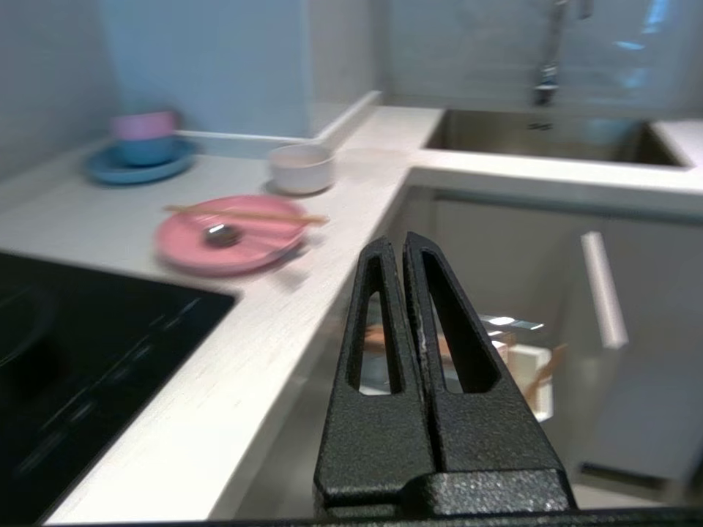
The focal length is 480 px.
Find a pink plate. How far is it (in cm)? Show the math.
Position in the image: (269, 236)
Edges: (155, 239), (287, 252)
Size in the image = √((287 − 155)² + (252 − 239)²) = 133 px
Physical size ≈ 17.0 cm
Depth = focal length × physical size / size in the image = 480 × 17.0 / 133 = 61.4 cm
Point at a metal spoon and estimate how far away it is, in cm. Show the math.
Position in the image: (221, 235)
Edges: (203, 235), (241, 235)
Size in the image = 241 − 203 = 38 px
Physical size ≈ 4.6 cm
Depth = focal length × physical size / size in the image = 480 × 4.6 / 38 = 58.1 cm
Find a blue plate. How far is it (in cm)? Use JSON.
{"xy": [107, 167], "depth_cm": 83.9}
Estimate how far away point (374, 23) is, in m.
1.144
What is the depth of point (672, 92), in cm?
122.8
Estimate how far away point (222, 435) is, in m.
0.360
